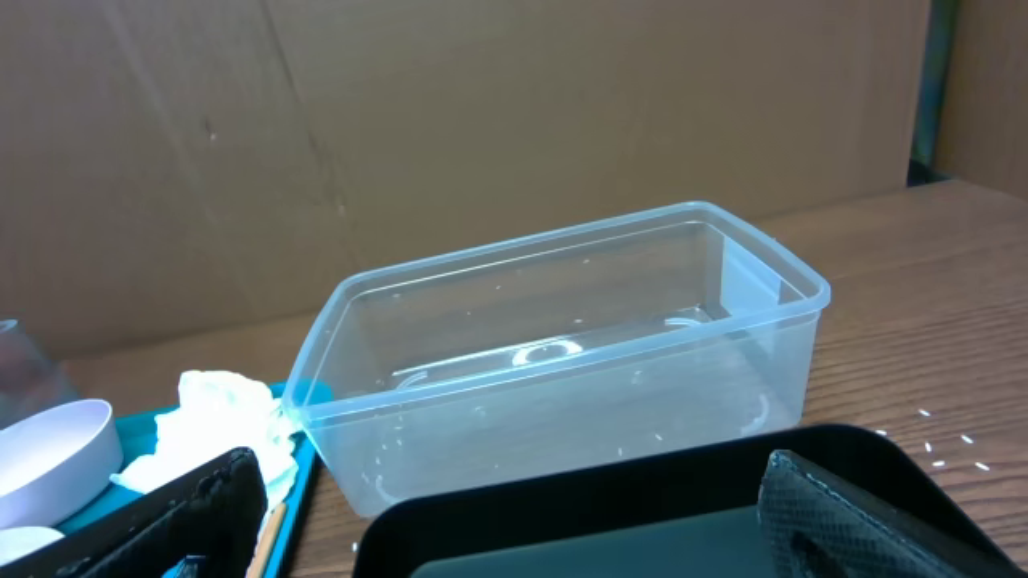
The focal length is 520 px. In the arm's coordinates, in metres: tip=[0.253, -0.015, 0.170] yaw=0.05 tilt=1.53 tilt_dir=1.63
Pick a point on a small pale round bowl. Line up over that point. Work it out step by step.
Small pale round bowl: pixel (44, 484)
Spot straight below the gripper: below the picture
Error right in the picture: about -0.355 m
Error up in the picture: about 0.184 m
Picture right, in the arm's axes = (cos(yaw), sin(yaw)) = (cos(0.05), sin(0.05)) = (0.999, 0.050)
Picture up, in the arm's axes = (-sin(yaw), cos(yaw)) = (-0.050, 0.999)
Move = error right * picture right + error up * picture up = -0.355 * (0.999, 0.050) + 0.184 * (-0.050, 0.999) = (-0.364, 0.166) m
New position = tip + move = (0.253, -0.015) + (-0.364, 0.166) = (-0.111, 0.151) m
Length of the move = sqrt((-0.364)^2 + 0.166^2) = 0.400 m
Lined up before moving (within 0.02 m)? 0.400 >= 0.02, so no
